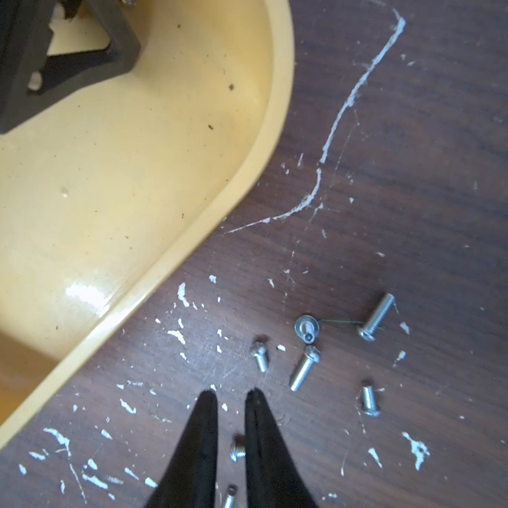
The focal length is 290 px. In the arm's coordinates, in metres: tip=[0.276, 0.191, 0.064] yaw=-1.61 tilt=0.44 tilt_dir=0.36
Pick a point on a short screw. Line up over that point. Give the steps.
Short screw: pixel (368, 394)
Going straight down, the gripper lands at: (246, 345)
Offset right in the image ≈ 0.060 m
Offset up in the image ≈ -0.018 m
Image right, in the arm's axes = (cos(yaw), sin(yaw)) = (cos(-1.61), sin(-1.61)) = (-0.039, -0.999)
Image up, in the arm's axes = (-sin(yaw), cos(yaw)) = (0.999, -0.039)
Move = offset right × image right + offset up × image up = 0.060 × (-0.039, -0.999) + (-0.018) × (0.999, -0.039) = (-0.020, -0.059) m
Goal = tip + move = (0.276, 0.191) + (-0.020, -0.059) = (0.256, 0.132) m
Length of the move = √((-0.020)² + (-0.059)²) = 0.062 m
Lined up before moving (within 0.02 m)? 0.062 ≥ 0.02, so no
